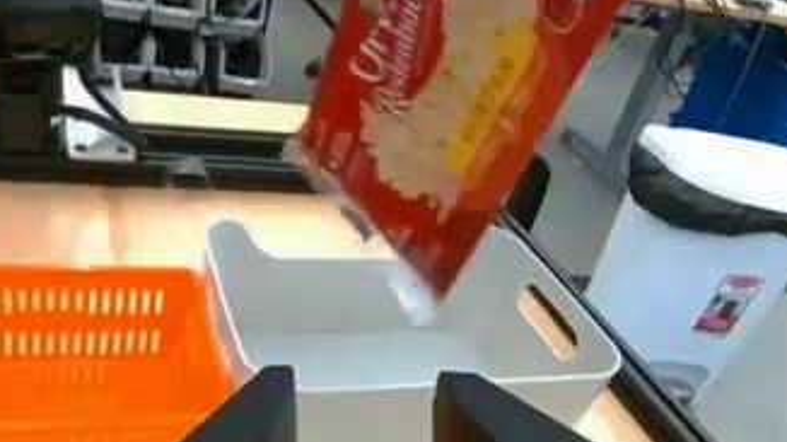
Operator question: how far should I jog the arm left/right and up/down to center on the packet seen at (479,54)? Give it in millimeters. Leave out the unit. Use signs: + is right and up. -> [51, 30]
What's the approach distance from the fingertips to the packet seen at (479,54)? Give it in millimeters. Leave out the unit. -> 164
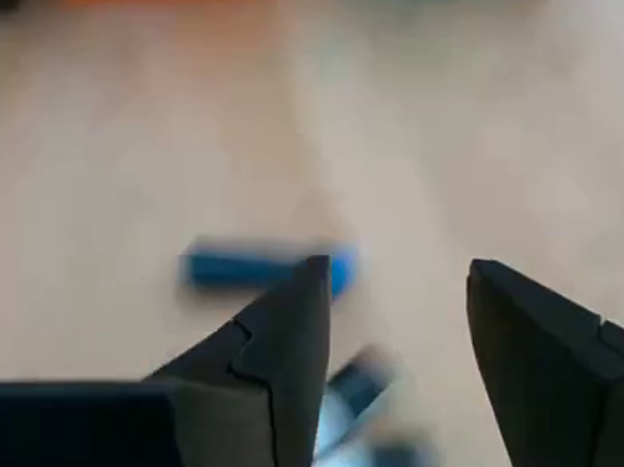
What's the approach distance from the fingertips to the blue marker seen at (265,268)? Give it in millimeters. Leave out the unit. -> 83
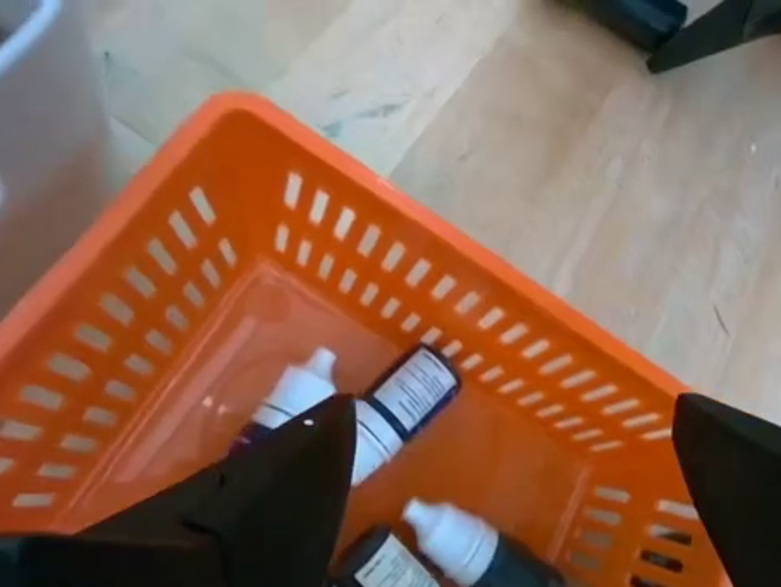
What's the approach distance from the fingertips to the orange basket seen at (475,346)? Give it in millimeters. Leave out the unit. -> 44
